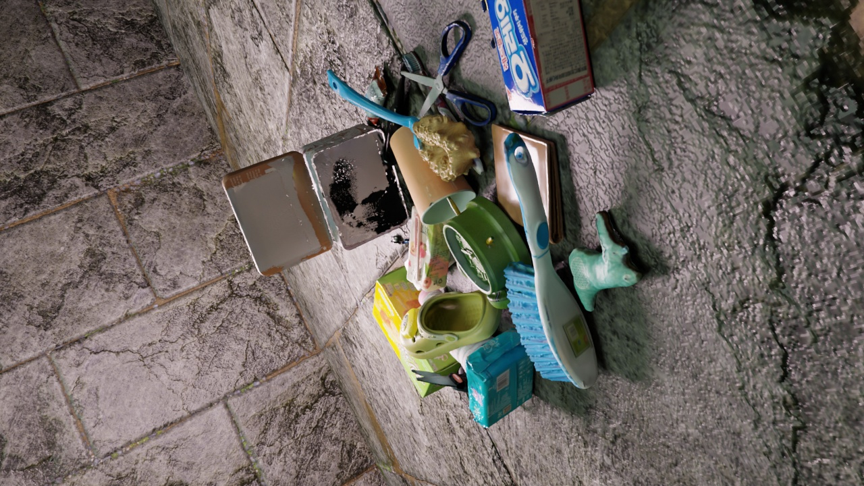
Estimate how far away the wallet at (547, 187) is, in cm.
66.6
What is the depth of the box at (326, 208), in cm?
100.1
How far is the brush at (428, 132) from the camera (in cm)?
76.8
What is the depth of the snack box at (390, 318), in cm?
116.8
